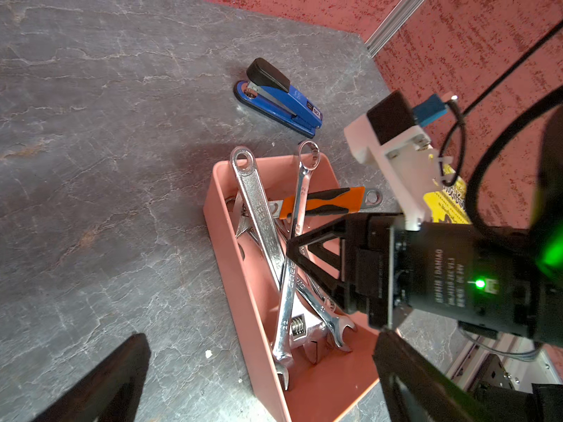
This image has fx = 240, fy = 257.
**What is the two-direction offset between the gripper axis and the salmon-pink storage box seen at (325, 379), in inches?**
Right: 2.6 inches, then down: 6.9 inches.

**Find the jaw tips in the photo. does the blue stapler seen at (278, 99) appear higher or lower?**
Higher.

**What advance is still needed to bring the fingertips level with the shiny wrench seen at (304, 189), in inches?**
Roughly 7.4 inches.

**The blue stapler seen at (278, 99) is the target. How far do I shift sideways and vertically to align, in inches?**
Right: 1.0 inches, then up: 2.5 inches.

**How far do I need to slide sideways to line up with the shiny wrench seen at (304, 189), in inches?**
Right: 1.9 inches.

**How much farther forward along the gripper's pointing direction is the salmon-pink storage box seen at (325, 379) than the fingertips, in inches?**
Roughly 3.3 inches.

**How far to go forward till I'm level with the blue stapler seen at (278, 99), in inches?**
Roughly 13.6 inches.

